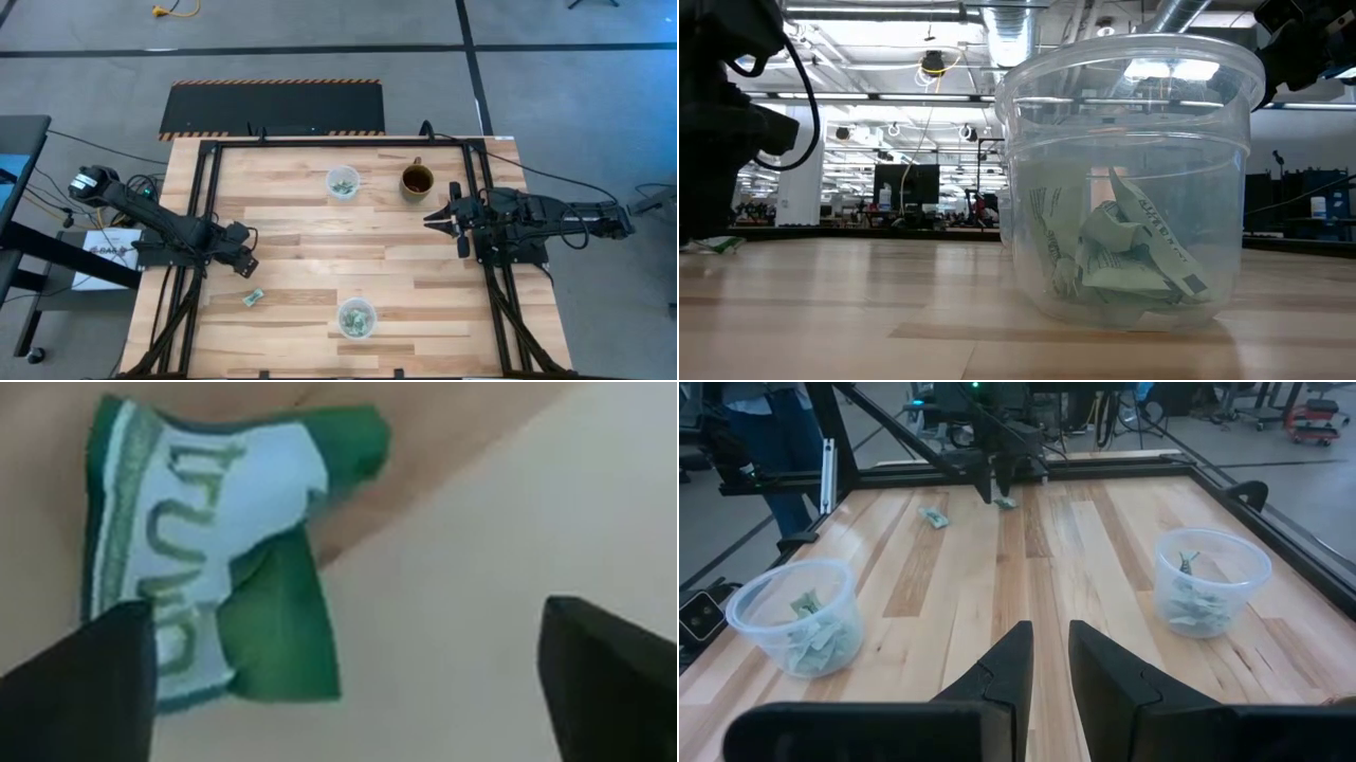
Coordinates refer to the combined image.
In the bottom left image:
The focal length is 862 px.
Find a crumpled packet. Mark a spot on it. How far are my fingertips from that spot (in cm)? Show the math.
Where the fingertips would meet: pixel (358, 640), depth ~ 11.0 cm
Crumpled packet: pixel (216, 548), depth ~ 12.7 cm
Ahead = object depth - fingertip depth = 12.7 - 11.0 = 1.7 cm
Right of the fingertips ~ -1.9 cm
Down from the fingertips ~ -1.0 cm
Distance = sqrt(ahead**2 + right**2 + down**2) = sqrt(1.7**2 + (-1.9)**2 + (-1.0)**2) = 2.7 cm
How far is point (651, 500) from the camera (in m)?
0.150
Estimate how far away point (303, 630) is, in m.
0.134
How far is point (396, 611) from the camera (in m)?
0.149
